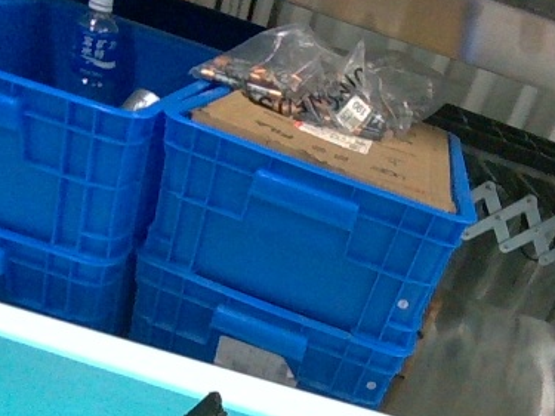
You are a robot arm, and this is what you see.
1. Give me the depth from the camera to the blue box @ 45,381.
37.9 centimetres
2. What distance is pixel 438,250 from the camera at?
56.0 centimetres
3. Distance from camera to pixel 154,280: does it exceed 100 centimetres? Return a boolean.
false
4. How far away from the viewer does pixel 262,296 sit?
61.2 centimetres
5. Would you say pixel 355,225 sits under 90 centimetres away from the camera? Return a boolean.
true
